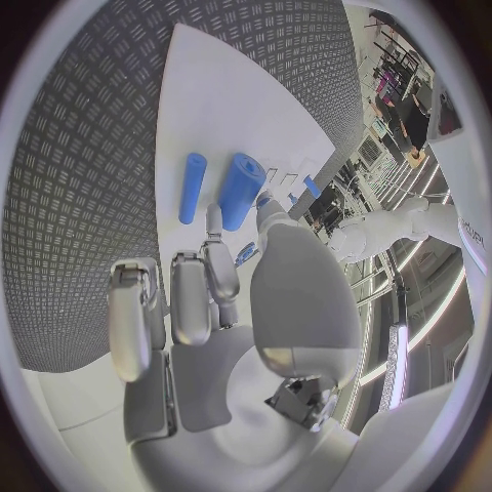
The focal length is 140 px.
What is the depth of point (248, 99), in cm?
8.3
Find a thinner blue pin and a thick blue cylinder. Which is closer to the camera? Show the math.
Thinner blue pin: pixel (193, 188), depth ≈ 9.4 cm
Thick blue cylinder: pixel (241, 190), depth ≈ 11.5 cm
Comparison: 9.4 < 11.5
Closer to the camera: thinner blue pin
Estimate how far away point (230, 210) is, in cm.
13.0
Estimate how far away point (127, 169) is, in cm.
6.6
